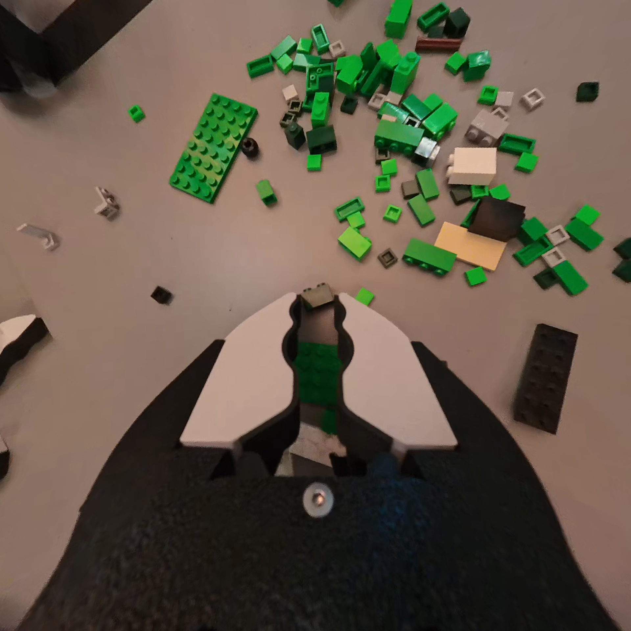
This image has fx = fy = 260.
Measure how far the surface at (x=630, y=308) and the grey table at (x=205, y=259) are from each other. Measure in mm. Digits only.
222
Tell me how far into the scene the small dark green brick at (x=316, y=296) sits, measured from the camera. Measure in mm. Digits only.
144
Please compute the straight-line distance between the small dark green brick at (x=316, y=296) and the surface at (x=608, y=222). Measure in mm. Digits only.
148
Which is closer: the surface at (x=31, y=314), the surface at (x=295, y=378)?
surface at (x=295, y=378)
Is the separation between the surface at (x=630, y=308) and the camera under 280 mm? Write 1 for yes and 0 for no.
1
